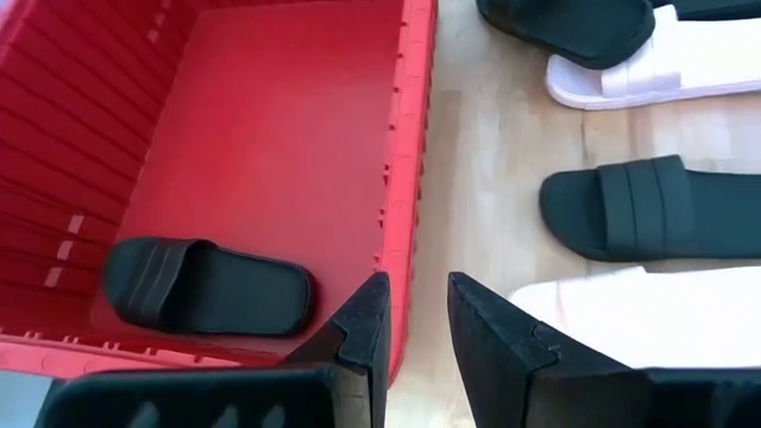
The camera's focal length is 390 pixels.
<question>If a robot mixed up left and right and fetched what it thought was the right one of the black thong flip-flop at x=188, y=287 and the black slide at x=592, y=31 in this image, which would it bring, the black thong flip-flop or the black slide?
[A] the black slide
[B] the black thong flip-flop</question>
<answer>B</answer>
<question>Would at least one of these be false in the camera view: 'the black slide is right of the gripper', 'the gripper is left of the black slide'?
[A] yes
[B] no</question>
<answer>B</answer>
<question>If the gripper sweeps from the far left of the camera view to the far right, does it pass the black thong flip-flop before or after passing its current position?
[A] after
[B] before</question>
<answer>B</answer>
